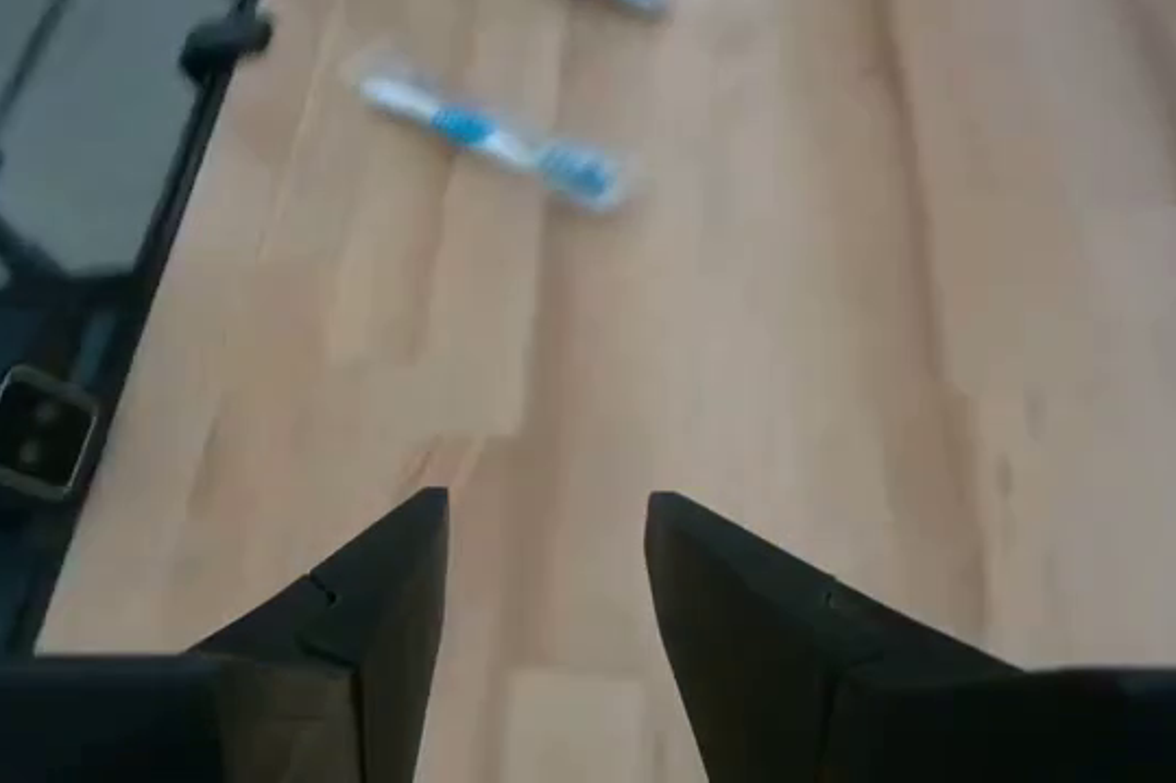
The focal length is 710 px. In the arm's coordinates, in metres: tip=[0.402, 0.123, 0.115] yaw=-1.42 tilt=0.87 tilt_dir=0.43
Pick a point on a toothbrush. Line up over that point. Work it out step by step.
Toothbrush: at (574, 169)
Where the gripper would land: (656, 632)
Gap right in the picture ≈ -0.012 m
Gap up in the picture ≈ 0.172 m
Picture right, in the arm's axes = (cos(yaw), sin(yaw)) = (cos(-1.42), sin(-1.42)) = (0.150, -0.989)
Picture up, in the arm's axes = (-sin(yaw), cos(yaw)) = (0.989, 0.150)
Move = gap right × picture right + gap up × picture up = -0.012 × (0.150, -0.989) + 0.172 × (0.989, 0.150) = (0.168, 0.038) m
Goal = tip + move = (0.402, 0.123) + (0.168, 0.038) = (0.570, 0.161) m
Distance to move = √(0.168² + 0.038²) = 0.172 m
Lined up before moving (within 0.02 m)? 0.172 ≥ 0.02, so no
